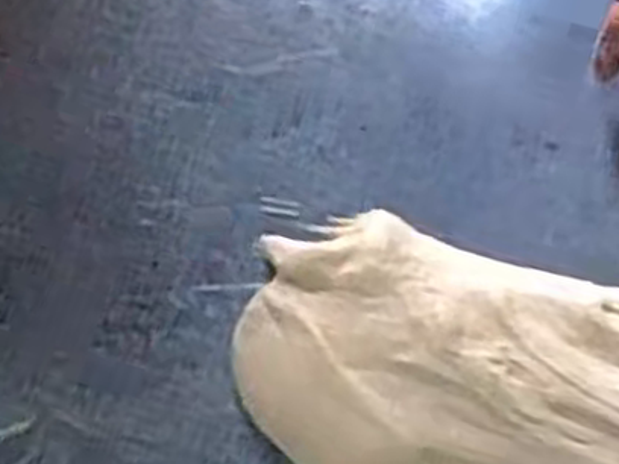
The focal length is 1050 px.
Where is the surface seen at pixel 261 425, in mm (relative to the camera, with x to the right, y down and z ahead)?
(-21, 91, 521)

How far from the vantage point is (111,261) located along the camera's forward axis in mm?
563

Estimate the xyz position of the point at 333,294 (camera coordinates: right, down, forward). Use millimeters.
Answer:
(12, 30, 517)

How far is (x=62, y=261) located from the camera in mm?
568

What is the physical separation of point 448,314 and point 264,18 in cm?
18.8

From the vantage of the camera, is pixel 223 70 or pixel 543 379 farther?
pixel 223 70

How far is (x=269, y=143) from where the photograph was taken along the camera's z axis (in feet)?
1.815

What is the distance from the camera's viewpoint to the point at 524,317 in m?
0.502

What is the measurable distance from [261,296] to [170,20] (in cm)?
15.9

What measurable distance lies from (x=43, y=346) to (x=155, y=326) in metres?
0.056

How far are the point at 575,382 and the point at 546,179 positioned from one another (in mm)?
106

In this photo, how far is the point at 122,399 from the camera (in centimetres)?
54.6

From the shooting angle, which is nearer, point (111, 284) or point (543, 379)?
point (543, 379)

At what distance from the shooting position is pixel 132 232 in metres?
0.564

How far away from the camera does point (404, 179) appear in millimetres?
545

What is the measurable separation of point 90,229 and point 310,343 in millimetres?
136

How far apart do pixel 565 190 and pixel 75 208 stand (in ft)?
0.834

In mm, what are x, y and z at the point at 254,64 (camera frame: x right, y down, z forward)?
(-29, -88, 560)

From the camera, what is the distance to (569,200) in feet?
1.743

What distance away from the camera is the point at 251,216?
55.4cm
